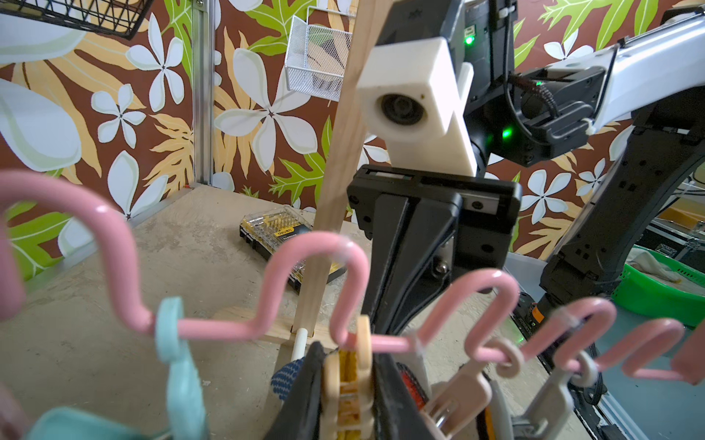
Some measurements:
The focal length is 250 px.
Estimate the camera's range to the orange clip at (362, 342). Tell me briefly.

Around 2.9 in.

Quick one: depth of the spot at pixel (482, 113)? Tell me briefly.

Roughly 7.7 in.

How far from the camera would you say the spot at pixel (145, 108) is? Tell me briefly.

It's about 17.2 in away.

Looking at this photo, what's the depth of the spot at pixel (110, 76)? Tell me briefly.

The depth is 14.3 in.

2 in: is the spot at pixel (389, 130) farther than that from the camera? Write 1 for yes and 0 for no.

1

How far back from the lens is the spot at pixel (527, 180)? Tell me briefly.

The spot at pixel (527, 180) sits about 25.7 in away.

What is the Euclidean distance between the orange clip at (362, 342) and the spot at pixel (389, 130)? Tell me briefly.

Just about 3.1 in.

